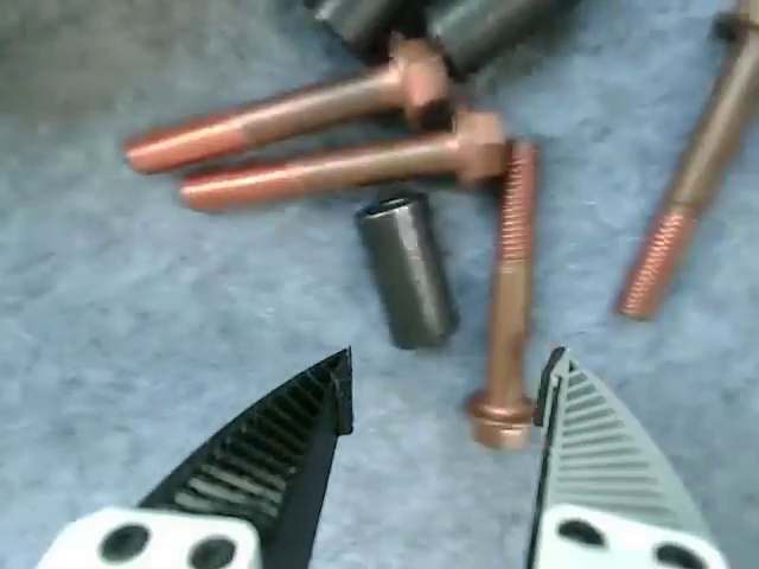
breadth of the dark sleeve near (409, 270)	1.6 cm.
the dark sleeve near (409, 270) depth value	11.8 cm.
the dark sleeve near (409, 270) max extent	3.6 cm.
